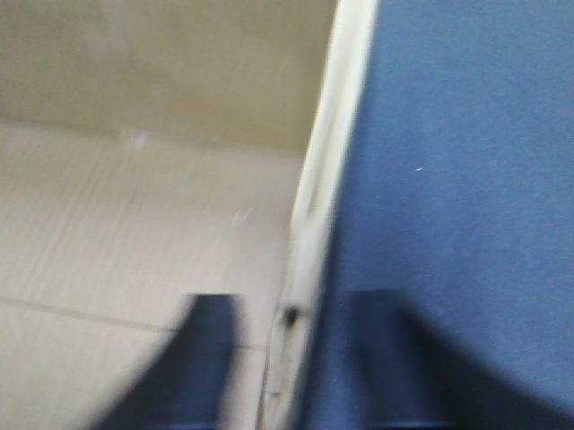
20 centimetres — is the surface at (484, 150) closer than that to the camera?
No.
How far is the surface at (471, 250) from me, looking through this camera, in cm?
It's roughly 34.2 centimetres from the lens.
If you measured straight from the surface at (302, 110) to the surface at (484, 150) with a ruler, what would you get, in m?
Somewhere around 0.175 metres.
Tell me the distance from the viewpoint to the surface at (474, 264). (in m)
Depth: 0.337 metres.
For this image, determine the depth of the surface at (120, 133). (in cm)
Depth: 37.1 centimetres.
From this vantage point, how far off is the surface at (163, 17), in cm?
It's roughly 25.2 centimetres from the lens.
